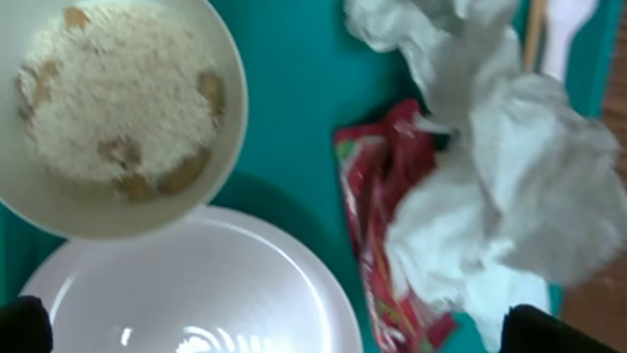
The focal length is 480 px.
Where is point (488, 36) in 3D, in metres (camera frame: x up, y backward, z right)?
(0.056, -0.192, 0.069)

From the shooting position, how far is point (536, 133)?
0.631ft

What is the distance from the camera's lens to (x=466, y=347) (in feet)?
0.971

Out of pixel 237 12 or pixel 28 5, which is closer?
pixel 28 5

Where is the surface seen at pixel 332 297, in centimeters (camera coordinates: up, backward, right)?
(-6.6, -26.7, 1.0)

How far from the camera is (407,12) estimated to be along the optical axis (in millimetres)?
213

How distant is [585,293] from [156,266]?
255mm

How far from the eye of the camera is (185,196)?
0.718 feet

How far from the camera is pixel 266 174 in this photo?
252 millimetres

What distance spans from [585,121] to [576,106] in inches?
2.85

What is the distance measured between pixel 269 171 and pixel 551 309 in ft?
0.577

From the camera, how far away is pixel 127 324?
10.08 inches

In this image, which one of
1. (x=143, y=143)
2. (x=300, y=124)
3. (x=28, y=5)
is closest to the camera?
(x=28, y=5)

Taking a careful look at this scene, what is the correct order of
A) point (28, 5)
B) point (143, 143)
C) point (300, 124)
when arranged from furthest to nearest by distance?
point (300, 124), point (143, 143), point (28, 5)

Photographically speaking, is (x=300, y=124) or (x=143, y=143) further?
(x=300, y=124)

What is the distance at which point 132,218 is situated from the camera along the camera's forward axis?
21.3 centimetres

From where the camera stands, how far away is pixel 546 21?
0.248 meters

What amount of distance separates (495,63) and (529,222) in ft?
0.216

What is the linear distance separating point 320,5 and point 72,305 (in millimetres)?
202

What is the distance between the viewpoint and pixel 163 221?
209 millimetres

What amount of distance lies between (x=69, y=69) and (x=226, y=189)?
0.096m

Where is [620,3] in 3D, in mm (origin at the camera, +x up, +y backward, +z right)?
(87, -245, 154)
